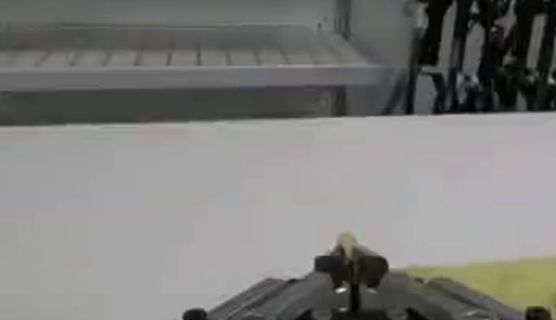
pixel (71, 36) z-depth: 1.142 m
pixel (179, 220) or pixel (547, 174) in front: Pixel (179, 220)
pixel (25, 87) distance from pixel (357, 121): 0.644 m
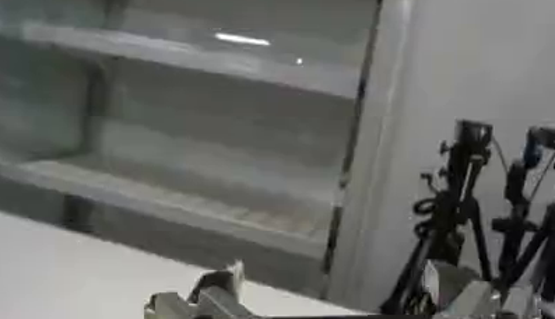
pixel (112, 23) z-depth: 1.576 m
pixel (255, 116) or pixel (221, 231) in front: Pixel (221, 231)
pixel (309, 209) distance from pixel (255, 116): 0.340 m
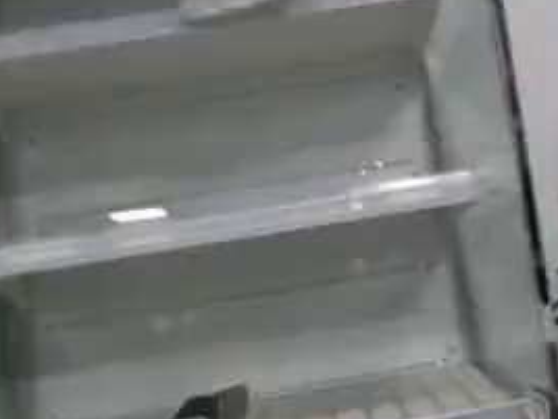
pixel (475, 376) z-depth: 1.231 m
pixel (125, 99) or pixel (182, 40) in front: Pixel (182, 40)
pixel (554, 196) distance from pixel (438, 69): 0.497 m
